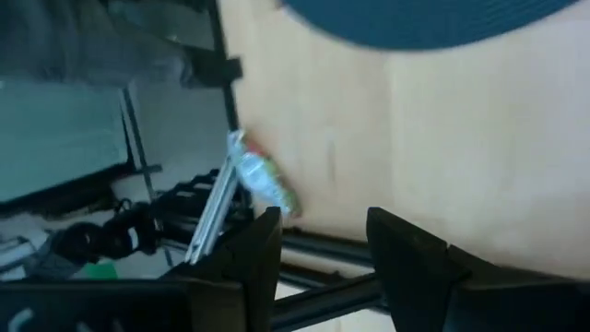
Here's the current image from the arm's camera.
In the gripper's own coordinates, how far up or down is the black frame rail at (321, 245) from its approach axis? 0.153 m down.
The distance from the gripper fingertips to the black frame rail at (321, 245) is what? 0.251 m.
